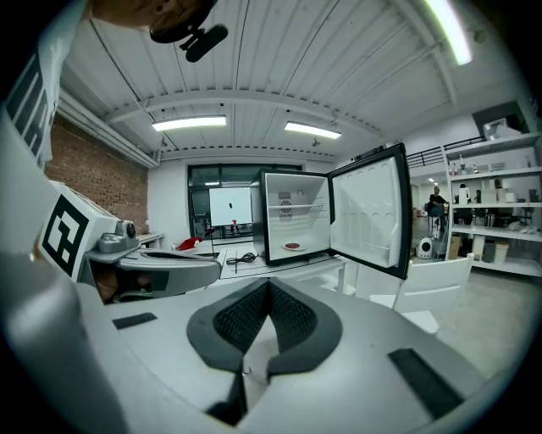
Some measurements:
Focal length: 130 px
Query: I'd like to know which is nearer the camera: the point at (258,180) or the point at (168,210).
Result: The point at (258,180)
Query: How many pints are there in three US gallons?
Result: 24 pints
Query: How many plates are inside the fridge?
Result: There is one plate inside the fridge.
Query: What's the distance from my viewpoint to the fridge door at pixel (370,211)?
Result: 45 cm
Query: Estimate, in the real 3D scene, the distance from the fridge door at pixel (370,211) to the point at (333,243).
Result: 26 cm
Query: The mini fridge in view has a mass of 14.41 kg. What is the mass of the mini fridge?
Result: The mini fridge has a mass of 14.41 kg.
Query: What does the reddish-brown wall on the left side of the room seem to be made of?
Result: Brick
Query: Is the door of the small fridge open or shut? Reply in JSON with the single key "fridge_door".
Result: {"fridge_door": "open"}
